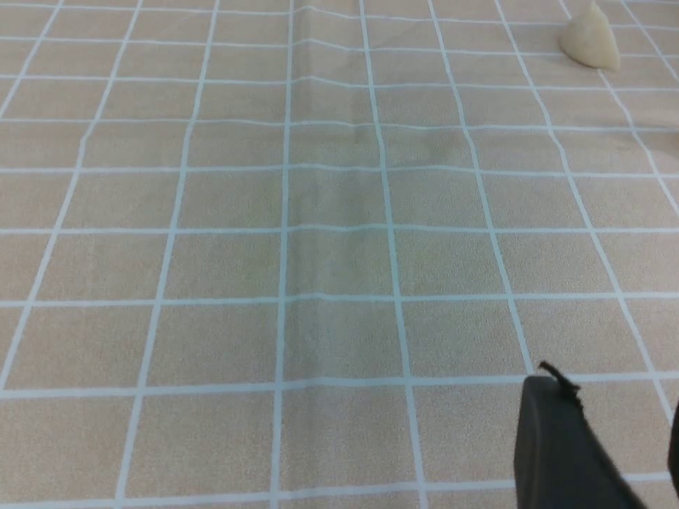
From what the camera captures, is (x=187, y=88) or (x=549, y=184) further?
(x=187, y=88)

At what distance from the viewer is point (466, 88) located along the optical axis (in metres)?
0.372

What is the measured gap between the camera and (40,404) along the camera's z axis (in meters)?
0.225

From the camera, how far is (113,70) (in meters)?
0.367

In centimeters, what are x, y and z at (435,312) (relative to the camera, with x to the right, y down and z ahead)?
(3.9, 2.3, 25.7)

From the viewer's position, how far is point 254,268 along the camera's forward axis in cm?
27.0

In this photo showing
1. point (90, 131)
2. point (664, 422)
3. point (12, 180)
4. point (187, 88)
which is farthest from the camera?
point (187, 88)

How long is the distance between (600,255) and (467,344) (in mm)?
84

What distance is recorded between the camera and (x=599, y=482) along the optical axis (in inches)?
3.01

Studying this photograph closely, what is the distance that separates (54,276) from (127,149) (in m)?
0.083

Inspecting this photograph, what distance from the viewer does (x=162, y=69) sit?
370 millimetres

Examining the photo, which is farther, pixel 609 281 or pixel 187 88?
pixel 187 88

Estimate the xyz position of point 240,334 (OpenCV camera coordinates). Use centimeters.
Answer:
(-3.8, 3.1, 24.7)

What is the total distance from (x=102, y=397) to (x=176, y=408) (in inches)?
1.02

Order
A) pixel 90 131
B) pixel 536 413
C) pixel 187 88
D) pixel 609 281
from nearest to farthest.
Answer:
1. pixel 536 413
2. pixel 609 281
3. pixel 90 131
4. pixel 187 88

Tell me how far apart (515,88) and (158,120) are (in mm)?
203

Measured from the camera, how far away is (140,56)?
37.8 centimetres

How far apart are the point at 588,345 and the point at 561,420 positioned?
0.170 m

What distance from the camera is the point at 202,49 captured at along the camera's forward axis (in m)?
0.386

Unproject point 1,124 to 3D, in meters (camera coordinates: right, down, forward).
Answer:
(-0.168, -0.065, 0.330)

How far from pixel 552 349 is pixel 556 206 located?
8.6cm

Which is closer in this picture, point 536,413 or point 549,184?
point 536,413

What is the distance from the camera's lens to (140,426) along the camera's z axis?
0.722ft
